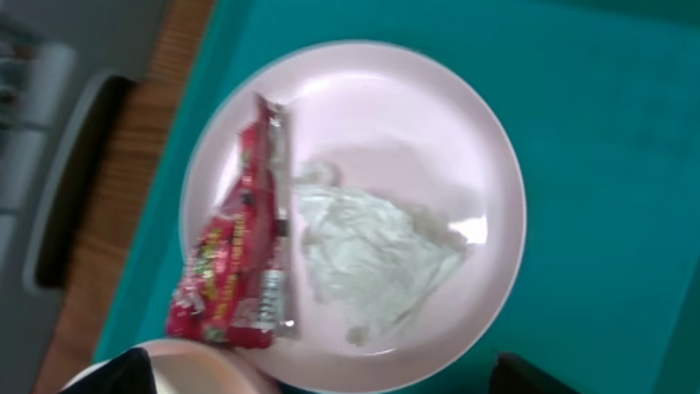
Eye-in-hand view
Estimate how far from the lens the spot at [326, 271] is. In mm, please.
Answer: 246mm.
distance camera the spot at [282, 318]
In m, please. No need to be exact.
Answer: 0.25m.
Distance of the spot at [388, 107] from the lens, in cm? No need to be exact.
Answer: 25cm.
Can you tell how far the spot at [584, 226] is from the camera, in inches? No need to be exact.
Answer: 9in.
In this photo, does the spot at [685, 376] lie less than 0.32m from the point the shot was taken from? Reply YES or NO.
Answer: YES.
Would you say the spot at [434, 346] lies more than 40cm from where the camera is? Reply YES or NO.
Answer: NO.
